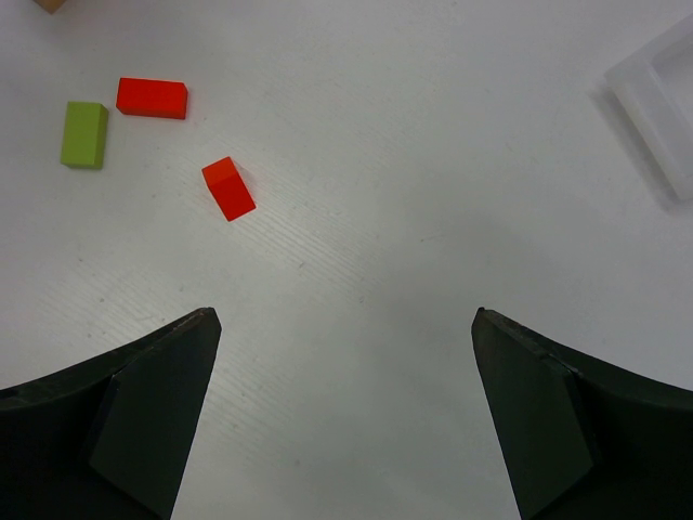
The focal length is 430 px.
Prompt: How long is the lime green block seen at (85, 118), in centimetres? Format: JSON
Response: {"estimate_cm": 5.1}

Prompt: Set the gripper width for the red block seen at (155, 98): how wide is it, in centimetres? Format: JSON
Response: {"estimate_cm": 2.8}

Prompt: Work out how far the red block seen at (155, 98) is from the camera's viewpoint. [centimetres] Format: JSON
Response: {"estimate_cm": 32.8}

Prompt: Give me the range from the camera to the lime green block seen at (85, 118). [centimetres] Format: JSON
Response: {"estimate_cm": 32.3}

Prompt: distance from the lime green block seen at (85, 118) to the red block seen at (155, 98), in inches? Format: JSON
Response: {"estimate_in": 2.2}

